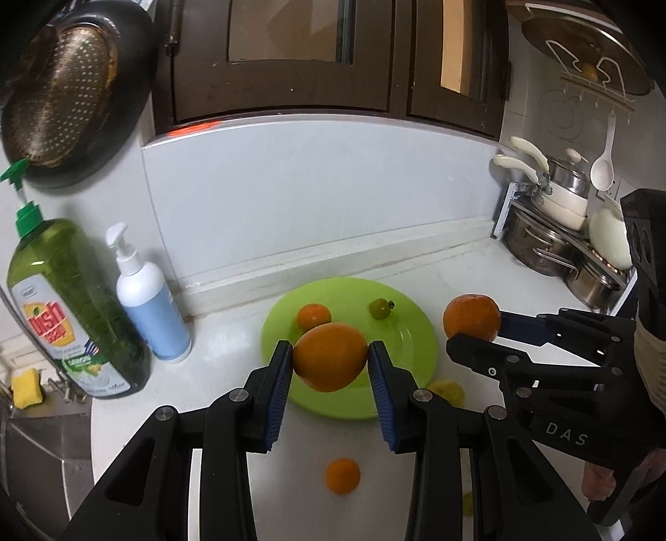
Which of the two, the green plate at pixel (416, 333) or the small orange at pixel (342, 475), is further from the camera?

the green plate

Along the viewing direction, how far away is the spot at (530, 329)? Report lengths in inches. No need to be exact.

5 inches

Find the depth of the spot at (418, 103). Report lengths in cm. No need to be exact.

37 centimetres

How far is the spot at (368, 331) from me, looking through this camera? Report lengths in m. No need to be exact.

0.34 metres

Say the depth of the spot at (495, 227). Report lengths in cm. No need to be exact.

59 centimetres

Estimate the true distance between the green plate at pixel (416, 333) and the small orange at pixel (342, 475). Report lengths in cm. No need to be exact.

21 centimetres

